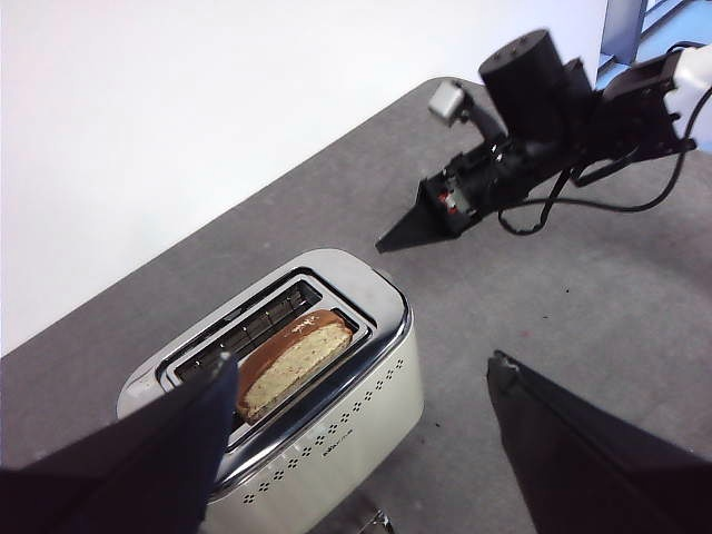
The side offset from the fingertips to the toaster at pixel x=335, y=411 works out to 2.3 centimeters left.
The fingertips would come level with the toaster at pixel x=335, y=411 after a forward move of 22.3 centimeters.
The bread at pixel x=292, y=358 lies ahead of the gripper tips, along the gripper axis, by 22.5 centimeters.
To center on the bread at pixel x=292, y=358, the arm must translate left.
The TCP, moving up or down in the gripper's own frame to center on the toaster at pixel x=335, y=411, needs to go 17.7 centimeters down.
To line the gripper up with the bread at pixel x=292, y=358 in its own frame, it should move 5.6 centimeters left and 13.0 centimeters down.
